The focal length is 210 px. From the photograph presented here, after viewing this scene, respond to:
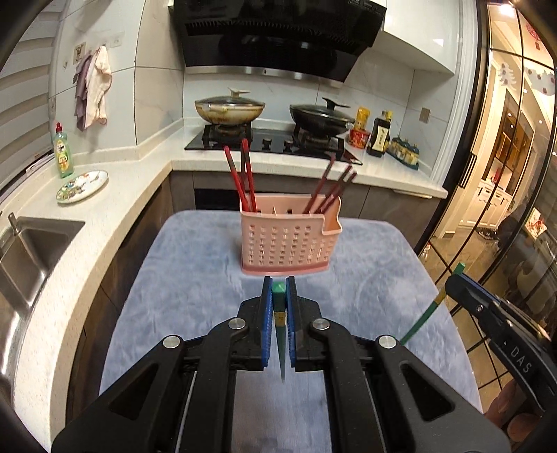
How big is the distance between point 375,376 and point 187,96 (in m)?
1.380

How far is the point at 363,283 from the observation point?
0.423 metres

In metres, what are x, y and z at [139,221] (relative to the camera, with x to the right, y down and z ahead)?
(-0.371, -0.012, 0.484)

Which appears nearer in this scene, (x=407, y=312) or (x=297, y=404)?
(x=297, y=404)

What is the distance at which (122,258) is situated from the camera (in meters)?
0.407

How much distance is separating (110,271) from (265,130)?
1044 mm

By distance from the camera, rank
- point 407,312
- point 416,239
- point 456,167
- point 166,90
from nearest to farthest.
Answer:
point 407,312 → point 166,90 → point 456,167 → point 416,239

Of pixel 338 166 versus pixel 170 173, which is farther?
pixel 338 166

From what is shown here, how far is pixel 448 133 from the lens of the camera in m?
0.806

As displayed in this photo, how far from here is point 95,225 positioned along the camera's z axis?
0.354m

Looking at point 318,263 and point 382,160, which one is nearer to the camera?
point 318,263

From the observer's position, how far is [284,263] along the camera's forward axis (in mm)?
409

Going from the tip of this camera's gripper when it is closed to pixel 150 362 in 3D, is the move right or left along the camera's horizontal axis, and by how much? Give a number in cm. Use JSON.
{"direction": "left", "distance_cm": 4.5}

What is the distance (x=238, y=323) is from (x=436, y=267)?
2.121m

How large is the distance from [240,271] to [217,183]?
45.4 cm

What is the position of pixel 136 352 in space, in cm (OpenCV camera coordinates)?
(-23.0, 20.3, 24.4)

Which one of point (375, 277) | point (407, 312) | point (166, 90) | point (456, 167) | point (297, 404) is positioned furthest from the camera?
point (456, 167)

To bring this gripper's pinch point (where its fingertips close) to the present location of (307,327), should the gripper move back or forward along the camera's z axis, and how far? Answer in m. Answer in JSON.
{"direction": "back", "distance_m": 0.049}

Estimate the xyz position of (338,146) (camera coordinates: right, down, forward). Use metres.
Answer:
(0.289, -0.385, 0.966)

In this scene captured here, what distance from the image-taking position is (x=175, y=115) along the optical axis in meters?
0.972

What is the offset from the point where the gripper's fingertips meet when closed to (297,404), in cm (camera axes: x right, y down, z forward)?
(2.7, 21.9, 9.6)

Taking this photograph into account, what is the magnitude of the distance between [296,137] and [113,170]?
86.4 centimetres

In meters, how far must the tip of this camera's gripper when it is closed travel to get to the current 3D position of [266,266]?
0.284

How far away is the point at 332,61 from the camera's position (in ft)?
2.815

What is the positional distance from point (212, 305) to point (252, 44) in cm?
112.3

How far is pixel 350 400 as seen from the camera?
44mm

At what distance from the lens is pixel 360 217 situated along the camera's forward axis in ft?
3.110
